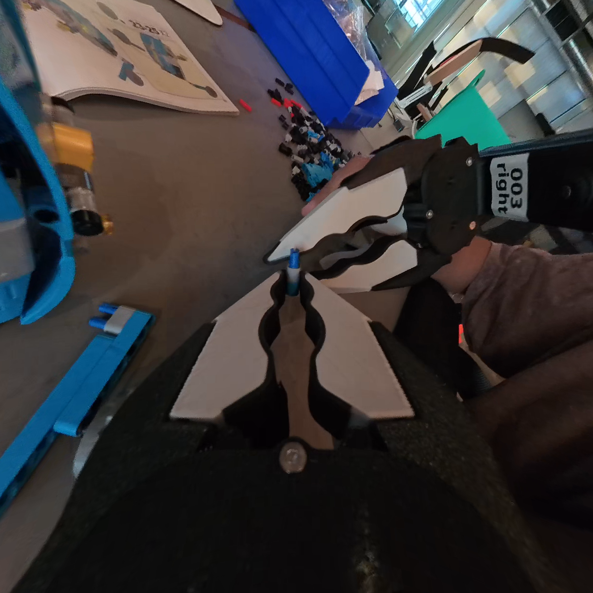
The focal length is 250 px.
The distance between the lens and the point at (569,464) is 23.1 cm.
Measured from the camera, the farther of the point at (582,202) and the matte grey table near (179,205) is the matte grey table near (179,205).
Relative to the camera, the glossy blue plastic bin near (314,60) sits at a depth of 40.3 cm.
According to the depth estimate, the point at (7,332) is 10.1 cm from the camera.
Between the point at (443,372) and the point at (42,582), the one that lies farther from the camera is the point at (443,372).
